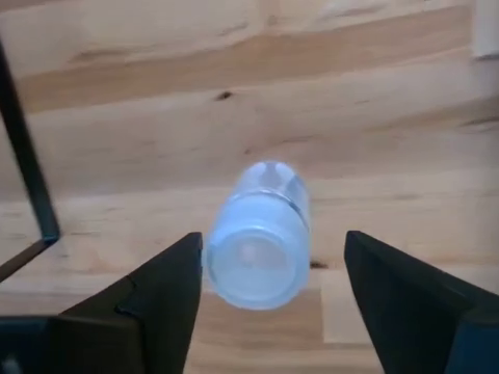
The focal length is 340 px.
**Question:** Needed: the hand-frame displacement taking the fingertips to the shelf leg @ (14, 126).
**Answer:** left by 12.6 centimetres; up by 2.6 centimetres; forward by 6.9 centimetres

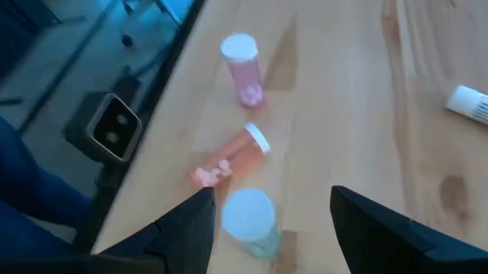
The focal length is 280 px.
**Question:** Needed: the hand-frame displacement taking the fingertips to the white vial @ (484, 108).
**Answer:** right by 15.4 centimetres; up by 1.6 centimetres; forward by 9.5 centimetres

